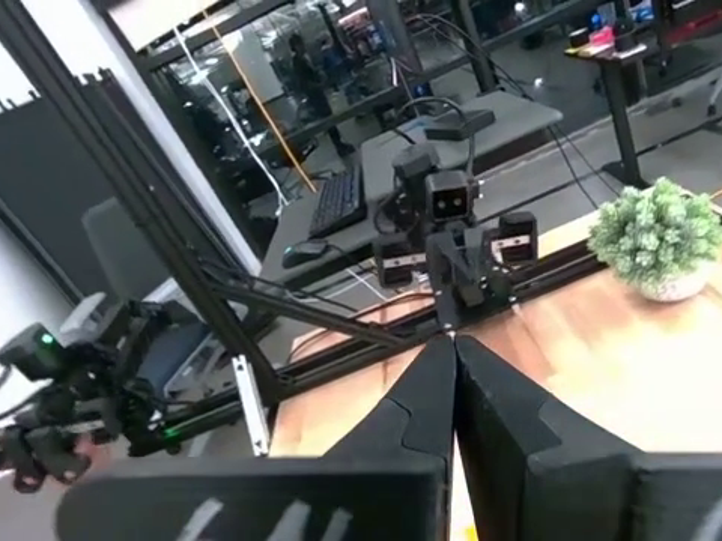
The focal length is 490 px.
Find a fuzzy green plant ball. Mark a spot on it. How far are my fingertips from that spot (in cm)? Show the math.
Where the fingertips would meet: pixel (458, 352), depth ≈ 10.9 cm
Fuzzy green plant ball: pixel (661, 233), depth ≈ 56.1 cm
Forward = object depth − fingertip depth = 56.1 − 10.9 = 45.2 cm
Right of the fingertips ≈ 27.8 cm
Down from the fingertips ≈ -6.0 cm
Total distance = √(forward² + right² + down²) = √(45.2² + 27.8² + (-6.0)²) = 53.4 cm
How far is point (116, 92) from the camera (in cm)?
308.2
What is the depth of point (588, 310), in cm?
66.8
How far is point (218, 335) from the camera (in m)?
0.725
